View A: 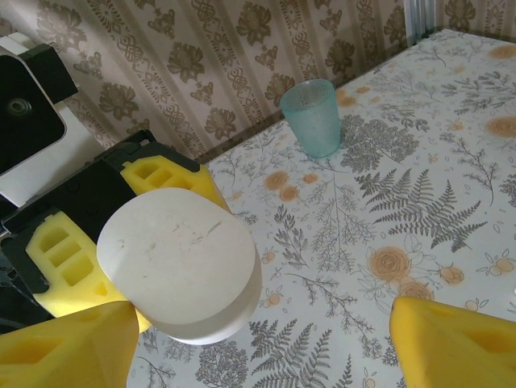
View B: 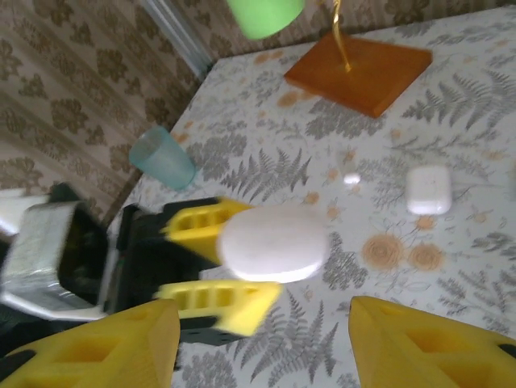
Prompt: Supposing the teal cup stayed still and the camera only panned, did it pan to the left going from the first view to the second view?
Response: No.

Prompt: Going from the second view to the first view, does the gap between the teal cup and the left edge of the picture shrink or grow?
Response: Grow.

